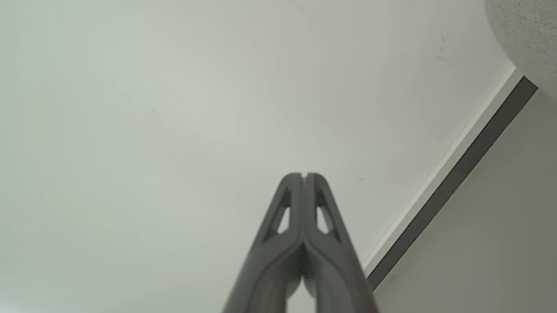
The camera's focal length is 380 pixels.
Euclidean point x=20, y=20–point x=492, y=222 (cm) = 87
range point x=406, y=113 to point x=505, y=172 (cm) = 22
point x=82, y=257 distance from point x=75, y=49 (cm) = 47
